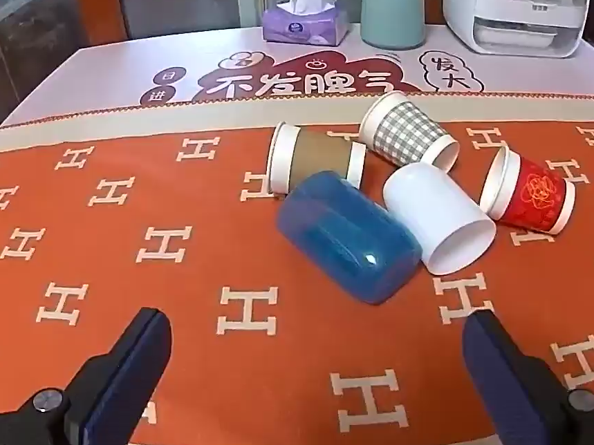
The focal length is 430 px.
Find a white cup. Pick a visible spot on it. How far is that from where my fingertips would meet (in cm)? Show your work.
Where the fingertips would meet: at (318, 304), depth ≈ 13.1 cm
White cup: at (450, 228), depth ≈ 31.2 cm
Ahead = object depth - fingertip depth = 31.2 - 13.1 = 18.1 cm
Right of the fingertips ≈ 10.0 cm
Down from the fingertips ≈ -0.9 cm
Straight-line distance = √(ahead² + right² + down²) = √(18.1² + 10.0² + (-0.9)²) = 20.7 cm
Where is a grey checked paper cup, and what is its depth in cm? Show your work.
Pixel: (396, 128)
Edges: (390, 161), (429, 116)
Size in pixels = √((429 - 390)² + (161 - 116)²) = 60 px
Actual size ≈ 5.9 cm
Depth = focal length × actual size / size in pixels = 430 × 5.9 / 60 = 42.3 cm
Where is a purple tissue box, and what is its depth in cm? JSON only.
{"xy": [323, 28], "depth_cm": 68.5}
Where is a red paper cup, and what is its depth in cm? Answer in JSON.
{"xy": [523, 193], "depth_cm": 34.2}
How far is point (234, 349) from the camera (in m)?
0.298
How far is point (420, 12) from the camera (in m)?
0.659
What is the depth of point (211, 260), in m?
0.363
